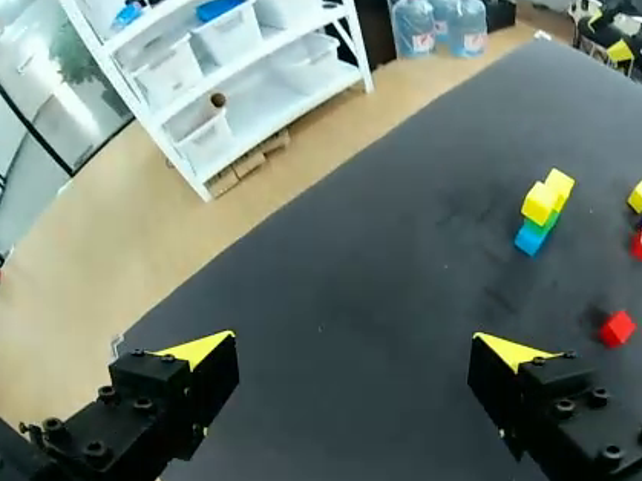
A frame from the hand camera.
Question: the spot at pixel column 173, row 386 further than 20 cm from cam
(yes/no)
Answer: No.

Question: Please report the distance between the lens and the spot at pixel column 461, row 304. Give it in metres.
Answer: 0.34 m.

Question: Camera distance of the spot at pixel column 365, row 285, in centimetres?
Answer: 39 cm.

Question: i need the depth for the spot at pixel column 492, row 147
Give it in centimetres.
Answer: 43 cm.

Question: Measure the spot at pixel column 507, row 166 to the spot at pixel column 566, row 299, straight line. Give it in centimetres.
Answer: 22 cm.

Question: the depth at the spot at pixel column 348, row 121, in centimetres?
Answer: 160 cm.

